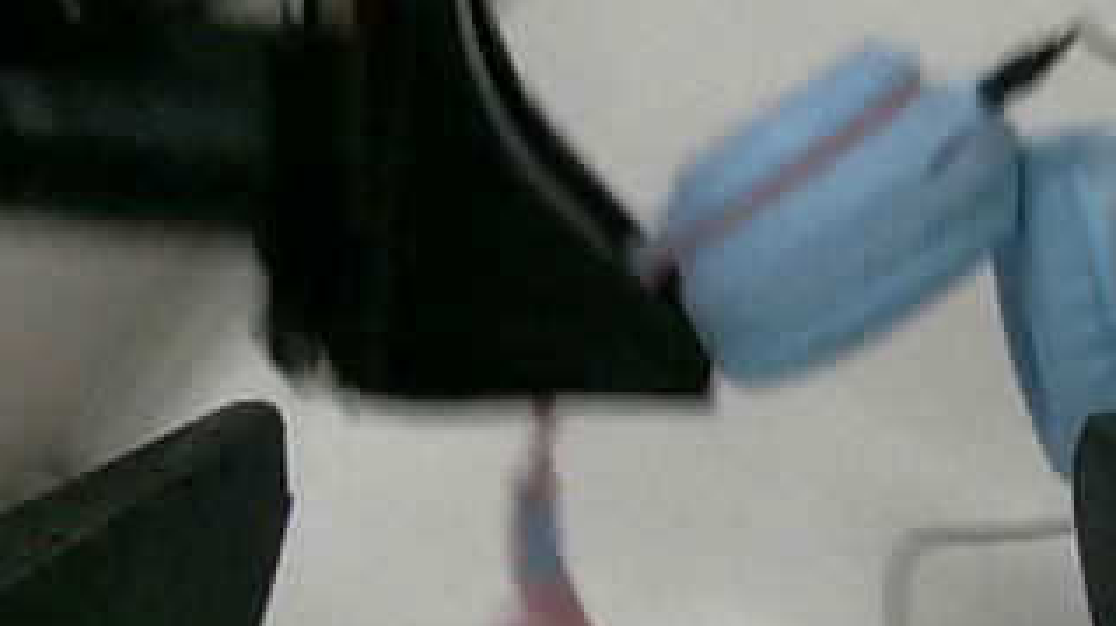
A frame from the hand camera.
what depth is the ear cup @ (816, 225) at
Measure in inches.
11.5 in
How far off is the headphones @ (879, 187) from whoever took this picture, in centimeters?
29.0 cm
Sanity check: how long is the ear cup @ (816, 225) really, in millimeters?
80 mm
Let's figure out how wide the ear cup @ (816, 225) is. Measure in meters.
0.054 m
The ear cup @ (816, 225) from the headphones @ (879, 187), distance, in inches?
0.6 in
